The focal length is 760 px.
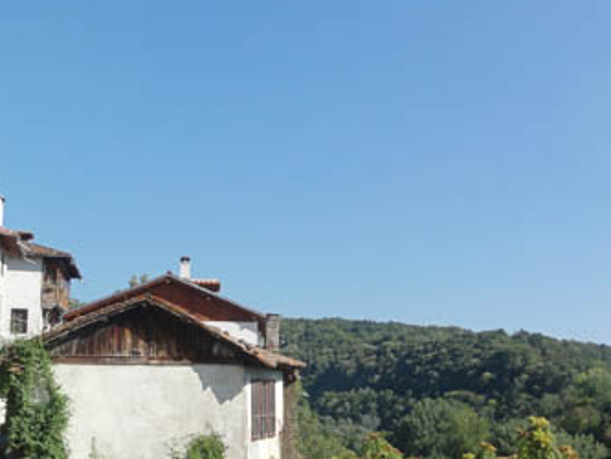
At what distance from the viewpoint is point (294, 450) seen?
26662mm

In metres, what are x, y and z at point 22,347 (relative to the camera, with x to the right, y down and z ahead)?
(-6.41, 2.72, 17.22)

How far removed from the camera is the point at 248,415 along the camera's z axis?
19.0 metres

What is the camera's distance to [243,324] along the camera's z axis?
28.7 metres

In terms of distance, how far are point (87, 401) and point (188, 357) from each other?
2.68 meters

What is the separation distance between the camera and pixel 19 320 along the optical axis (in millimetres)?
41083

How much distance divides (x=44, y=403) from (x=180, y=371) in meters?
3.53

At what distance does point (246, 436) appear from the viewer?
1877 centimetres

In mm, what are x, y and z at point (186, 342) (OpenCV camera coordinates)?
(-3030, 2908, 19183)

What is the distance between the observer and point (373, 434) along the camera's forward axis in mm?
14299

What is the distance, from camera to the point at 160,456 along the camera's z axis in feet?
60.9

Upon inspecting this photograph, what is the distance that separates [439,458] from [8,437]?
939 cm

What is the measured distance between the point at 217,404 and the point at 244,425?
863mm

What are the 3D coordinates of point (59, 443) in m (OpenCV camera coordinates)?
(-5.42, 4.74, 16.50)

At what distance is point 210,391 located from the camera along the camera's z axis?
18.8m

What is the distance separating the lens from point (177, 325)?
63.2 feet

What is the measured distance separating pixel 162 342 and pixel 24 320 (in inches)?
983

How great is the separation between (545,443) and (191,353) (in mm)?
10469
